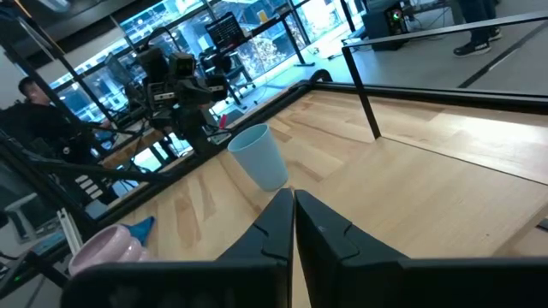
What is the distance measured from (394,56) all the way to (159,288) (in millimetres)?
3415

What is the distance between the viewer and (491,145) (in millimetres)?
334

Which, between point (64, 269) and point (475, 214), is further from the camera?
point (64, 269)

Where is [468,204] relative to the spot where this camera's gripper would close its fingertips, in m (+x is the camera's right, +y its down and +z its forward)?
(0.157, 0.025, 0.127)

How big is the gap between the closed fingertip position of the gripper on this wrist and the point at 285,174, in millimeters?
382

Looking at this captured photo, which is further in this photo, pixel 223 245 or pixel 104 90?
pixel 104 90

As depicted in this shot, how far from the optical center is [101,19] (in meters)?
3.531

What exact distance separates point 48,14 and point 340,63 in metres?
3.622

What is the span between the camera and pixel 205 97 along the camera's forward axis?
59.9cm

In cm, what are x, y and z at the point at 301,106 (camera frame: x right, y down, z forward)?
(8.2, -12.9, 76.2)

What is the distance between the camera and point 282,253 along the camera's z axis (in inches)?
2.38

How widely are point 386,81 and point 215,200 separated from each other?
8.063ft

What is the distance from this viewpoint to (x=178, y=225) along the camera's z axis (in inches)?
21.11

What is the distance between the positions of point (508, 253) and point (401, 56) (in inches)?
123.53

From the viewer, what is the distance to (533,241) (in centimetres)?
20.9

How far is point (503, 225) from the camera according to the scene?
0.683 ft

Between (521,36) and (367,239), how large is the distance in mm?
2894

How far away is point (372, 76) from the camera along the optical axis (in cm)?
284.4

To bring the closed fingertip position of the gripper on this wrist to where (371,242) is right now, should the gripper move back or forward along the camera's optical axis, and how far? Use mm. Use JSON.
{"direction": "back", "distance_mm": 42}

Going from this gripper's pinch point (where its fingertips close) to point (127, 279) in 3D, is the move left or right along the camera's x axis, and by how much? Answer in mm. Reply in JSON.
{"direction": "left", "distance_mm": 29}

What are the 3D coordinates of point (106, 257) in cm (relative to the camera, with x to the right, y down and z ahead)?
(-23.4, 14.6, 39.6)

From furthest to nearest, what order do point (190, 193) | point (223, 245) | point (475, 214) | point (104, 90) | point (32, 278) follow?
point (104, 90)
point (32, 278)
point (190, 193)
point (223, 245)
point (475, 214)

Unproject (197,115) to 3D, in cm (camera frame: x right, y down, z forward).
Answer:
(-19.5, -10.3, 73.9)

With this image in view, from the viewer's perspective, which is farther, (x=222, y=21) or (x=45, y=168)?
(x=222, y=21)

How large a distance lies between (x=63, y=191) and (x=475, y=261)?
2.736 ft

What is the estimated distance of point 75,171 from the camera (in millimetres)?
666

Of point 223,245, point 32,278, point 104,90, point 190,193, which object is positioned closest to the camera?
point 223,245
